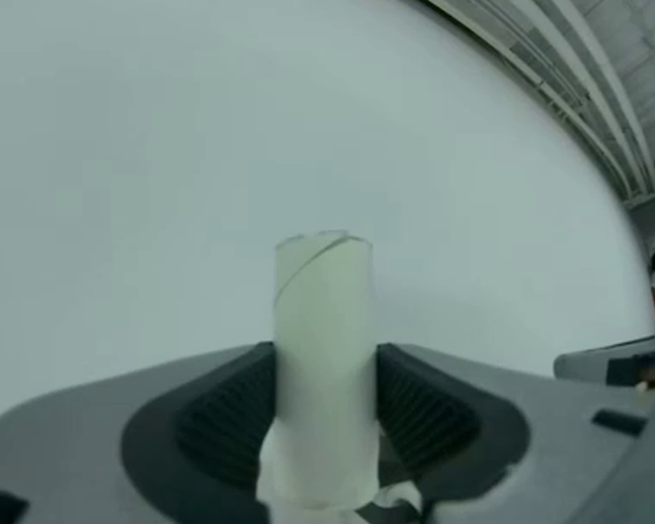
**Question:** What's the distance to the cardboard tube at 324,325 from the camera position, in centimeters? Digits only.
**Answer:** 11.1

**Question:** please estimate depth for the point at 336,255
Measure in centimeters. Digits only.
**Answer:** 11.3

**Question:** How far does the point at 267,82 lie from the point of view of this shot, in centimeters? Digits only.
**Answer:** 32.1

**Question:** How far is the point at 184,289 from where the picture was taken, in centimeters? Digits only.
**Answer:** 22.6

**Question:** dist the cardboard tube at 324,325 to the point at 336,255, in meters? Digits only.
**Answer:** 0.031

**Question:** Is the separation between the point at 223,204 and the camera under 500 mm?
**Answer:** yes

